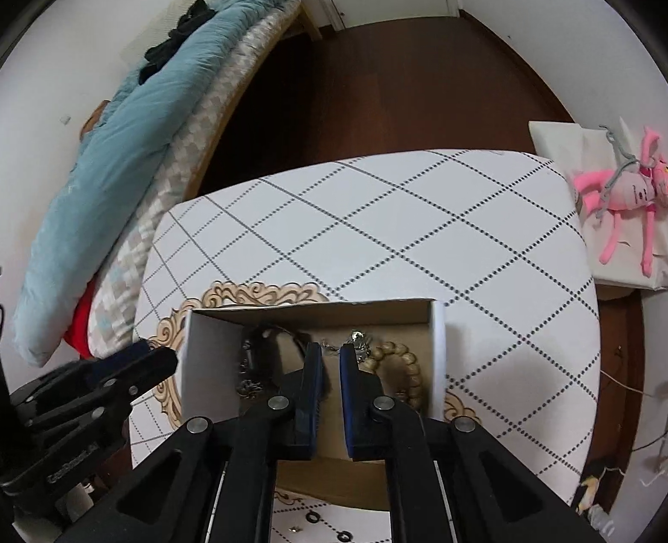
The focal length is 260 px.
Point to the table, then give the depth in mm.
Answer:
[396,232], 219 mm

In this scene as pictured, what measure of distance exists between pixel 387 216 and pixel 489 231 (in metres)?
0.091

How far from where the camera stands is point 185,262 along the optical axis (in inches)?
12.00

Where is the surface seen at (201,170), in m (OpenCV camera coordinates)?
(-0.289, -0.225, 0.496)

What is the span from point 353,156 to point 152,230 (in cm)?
67.0

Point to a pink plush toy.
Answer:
(631, 194)

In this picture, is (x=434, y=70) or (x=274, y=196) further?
(x=434, y=70)

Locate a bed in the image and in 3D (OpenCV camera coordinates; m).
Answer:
(139, 121), at (-0.366, -0.292, 0.337)

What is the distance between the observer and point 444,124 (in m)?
0.761

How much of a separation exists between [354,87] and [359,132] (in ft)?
1.106

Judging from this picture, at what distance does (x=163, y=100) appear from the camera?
36.7cm

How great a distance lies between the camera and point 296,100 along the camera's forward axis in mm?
1070

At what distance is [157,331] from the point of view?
28.8 centimetres

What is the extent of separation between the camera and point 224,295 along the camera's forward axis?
0.861ft

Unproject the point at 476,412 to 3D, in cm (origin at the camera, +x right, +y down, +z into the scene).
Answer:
(10.6, 10.1, 15.2)

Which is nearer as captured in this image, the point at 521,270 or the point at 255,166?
the point at 521,270

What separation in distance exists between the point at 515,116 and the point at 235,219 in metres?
1.024

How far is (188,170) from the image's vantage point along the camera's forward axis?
0.448 m

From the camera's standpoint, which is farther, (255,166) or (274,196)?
(255,166)

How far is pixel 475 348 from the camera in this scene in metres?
0.168

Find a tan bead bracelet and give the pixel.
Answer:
(411, 370)

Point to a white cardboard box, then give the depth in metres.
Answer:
(439, 335), 0.118 metres

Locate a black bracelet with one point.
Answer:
(257,348)
